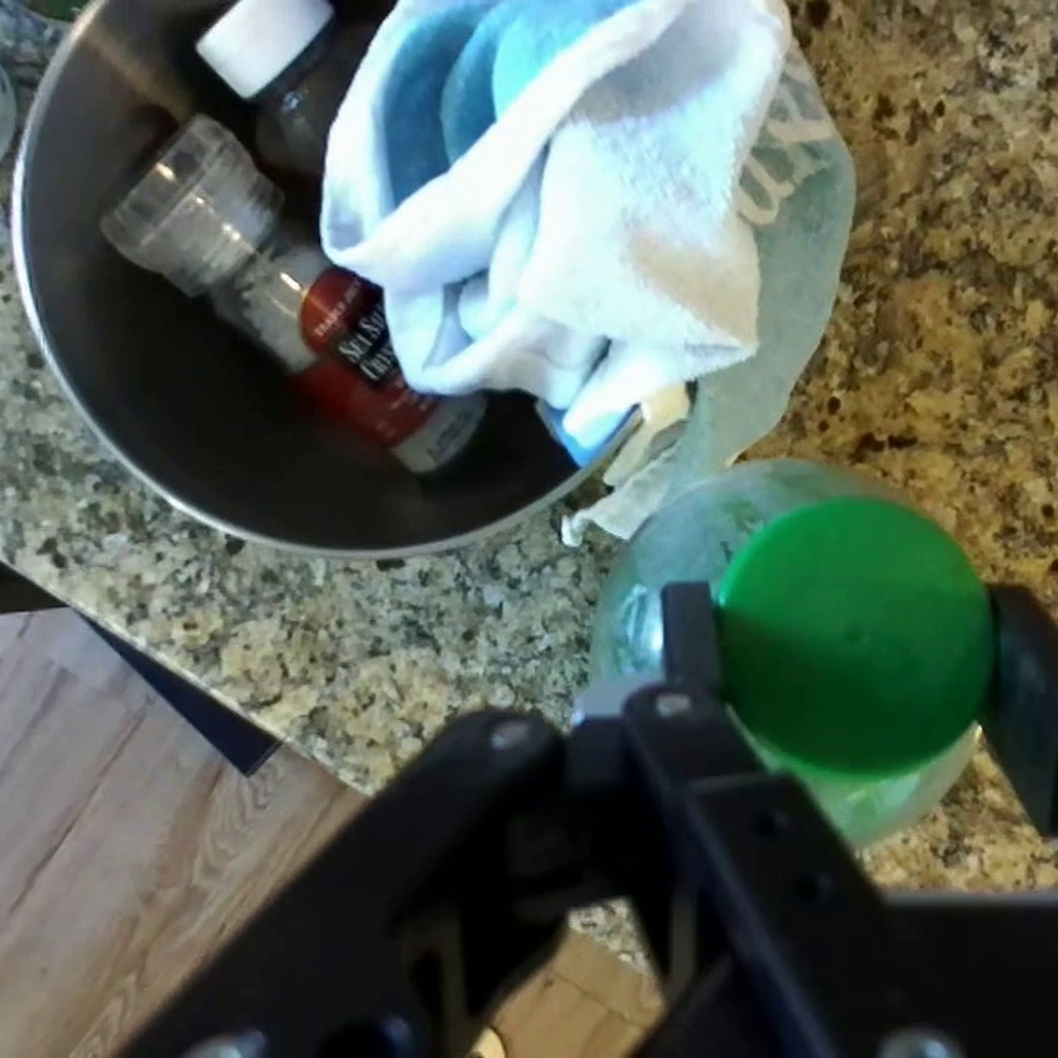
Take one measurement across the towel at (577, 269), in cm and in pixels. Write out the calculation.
Real span ≈ 14.0 cm
Edge pixels: (351, 269), (838, 269)
Apparent span = 838 - 351 = 487 px
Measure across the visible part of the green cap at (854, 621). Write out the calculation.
Real span ≈ 4.0 cm
Edge pixels: (844, 499), (868, 777)
Apparent span = sqrt((868 - 844)^2 + (777 - 499)^2) = 279 px
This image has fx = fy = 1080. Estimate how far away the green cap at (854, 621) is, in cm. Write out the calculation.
Depth = focal length * real span / apparent span = 1080 * 4.0 / 279 = 15.5 cm
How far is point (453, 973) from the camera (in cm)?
9.9
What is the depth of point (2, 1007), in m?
1.313
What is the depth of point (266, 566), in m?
0.426
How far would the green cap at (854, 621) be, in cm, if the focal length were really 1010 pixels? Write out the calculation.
Depth = focal length * real span / apparent span = 1010 * 4.0 / 279 = 14.5 cm
